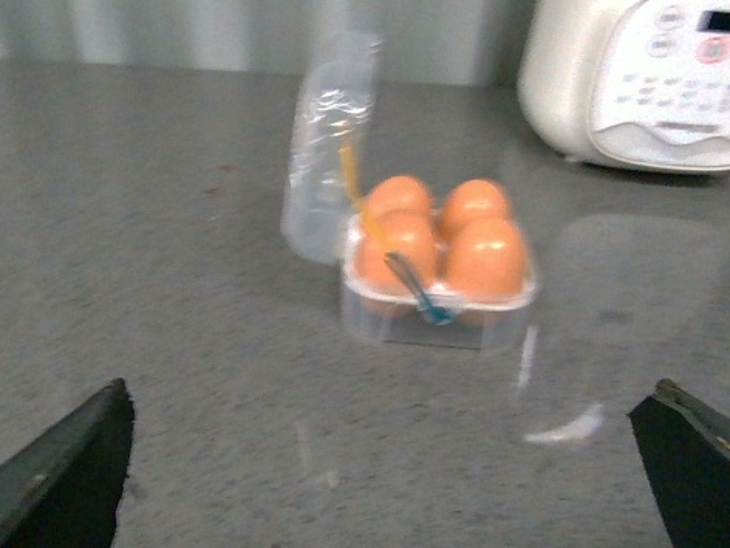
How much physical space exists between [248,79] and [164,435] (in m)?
0.556

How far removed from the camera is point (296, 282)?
0.367m

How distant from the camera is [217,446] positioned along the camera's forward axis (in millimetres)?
259

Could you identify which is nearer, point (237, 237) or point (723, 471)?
point (723, 471)

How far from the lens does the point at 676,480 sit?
9.3 cm

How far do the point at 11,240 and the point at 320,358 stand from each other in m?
0.227

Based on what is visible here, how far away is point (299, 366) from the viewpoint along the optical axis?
30.5cm

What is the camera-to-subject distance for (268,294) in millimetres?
354

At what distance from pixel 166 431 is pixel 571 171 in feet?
1.376

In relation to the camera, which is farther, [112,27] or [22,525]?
[112,27]

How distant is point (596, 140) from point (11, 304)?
0.440 meters

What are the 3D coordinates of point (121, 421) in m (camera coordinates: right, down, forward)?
(-0.038, 0.023, 0.093)

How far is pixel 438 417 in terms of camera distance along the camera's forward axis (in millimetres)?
285

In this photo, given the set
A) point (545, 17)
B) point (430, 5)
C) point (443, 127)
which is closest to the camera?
point (545, 17)

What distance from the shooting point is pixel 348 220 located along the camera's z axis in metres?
0.314

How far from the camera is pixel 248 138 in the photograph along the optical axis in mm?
563

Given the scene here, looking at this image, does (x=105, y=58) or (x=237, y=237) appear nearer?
(x=237, y=237)

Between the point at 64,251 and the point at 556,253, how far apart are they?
1.050 feet

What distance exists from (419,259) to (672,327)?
162mm

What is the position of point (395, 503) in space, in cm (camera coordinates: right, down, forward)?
(1.2, 9.0, 24.3)

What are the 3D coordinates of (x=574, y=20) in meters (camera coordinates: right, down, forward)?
(0.166, -0.201, 0.499)

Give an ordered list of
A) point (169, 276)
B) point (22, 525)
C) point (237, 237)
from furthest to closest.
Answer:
point (237, 237), point (169, 276), point (22, 525)

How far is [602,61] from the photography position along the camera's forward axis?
1.573ft
